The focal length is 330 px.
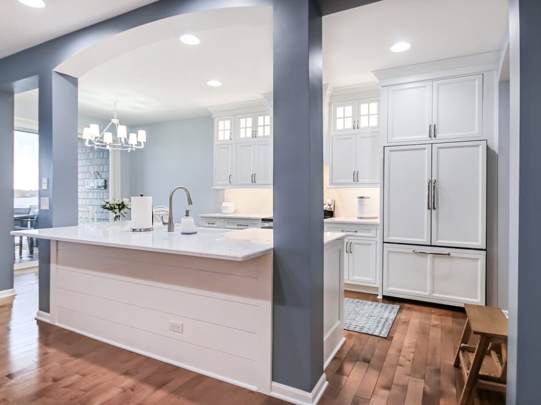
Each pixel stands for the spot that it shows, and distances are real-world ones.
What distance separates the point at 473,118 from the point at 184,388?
3456 millimetres

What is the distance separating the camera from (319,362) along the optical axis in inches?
78.8

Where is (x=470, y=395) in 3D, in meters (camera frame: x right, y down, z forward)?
(1.11, 1.08, 1.82)

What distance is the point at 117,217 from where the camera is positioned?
3625 mm

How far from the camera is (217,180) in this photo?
17.8ft

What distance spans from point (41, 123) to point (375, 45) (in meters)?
3.19

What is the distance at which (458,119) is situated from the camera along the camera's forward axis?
335cm

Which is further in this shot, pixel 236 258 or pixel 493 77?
pixel 493 77

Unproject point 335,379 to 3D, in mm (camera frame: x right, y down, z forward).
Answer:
(420, 1133, 2131)

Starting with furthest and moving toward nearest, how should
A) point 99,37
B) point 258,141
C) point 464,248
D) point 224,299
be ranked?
1. point 258,141
2. point 464,248
3. point 99,37
4. point 224,299

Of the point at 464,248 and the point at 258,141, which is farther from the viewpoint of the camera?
the point at 258,141

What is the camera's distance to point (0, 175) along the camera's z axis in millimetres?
3834

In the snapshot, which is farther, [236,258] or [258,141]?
[258,141]

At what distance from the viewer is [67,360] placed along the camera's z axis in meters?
2.37

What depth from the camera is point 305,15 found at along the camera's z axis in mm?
1865

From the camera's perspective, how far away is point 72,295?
2.87 metres

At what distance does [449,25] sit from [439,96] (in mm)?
889

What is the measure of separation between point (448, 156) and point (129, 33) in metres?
3.12

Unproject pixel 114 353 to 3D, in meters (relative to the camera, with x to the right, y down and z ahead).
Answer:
(-1.13, 1.10, 2.47)

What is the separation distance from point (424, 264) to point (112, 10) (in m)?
3.67

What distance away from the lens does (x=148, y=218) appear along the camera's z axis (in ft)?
9.19

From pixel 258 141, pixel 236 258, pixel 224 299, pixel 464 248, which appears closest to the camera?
pixel 236 258

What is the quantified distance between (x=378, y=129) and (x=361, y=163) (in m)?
0.47
